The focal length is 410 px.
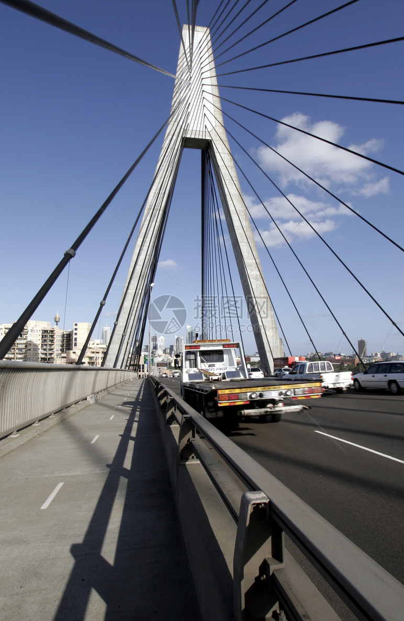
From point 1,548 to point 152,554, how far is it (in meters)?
1.47

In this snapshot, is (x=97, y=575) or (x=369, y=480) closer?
(x=97, y=575)

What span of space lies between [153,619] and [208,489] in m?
1.17

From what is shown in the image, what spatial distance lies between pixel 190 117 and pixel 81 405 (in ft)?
58.9

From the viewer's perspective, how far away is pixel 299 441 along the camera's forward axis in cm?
888

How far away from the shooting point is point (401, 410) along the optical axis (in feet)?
43.3

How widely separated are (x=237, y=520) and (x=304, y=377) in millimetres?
20029

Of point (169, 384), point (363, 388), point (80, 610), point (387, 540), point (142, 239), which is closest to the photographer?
point (80, 610)

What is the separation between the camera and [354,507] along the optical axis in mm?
4759

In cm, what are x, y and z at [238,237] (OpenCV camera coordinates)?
(199, -397, 2261)

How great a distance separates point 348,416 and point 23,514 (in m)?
9.78

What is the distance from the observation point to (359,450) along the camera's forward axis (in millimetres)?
7695

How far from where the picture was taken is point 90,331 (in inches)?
796

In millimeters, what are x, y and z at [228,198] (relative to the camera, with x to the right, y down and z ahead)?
(1487, -6280, 23273)

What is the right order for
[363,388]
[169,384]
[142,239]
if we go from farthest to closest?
[169,384], [142,239], [363,388]

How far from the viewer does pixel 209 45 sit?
22634 mm

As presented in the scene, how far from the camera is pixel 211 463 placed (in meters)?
3.47

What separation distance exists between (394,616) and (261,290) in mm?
21047

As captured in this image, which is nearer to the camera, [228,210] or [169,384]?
[228,210]

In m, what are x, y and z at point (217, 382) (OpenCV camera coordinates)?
(0.43, 2.00, 11.50)

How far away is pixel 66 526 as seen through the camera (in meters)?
4.46

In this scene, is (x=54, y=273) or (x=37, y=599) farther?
(x=54, y=273)

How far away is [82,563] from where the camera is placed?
3.63 meters
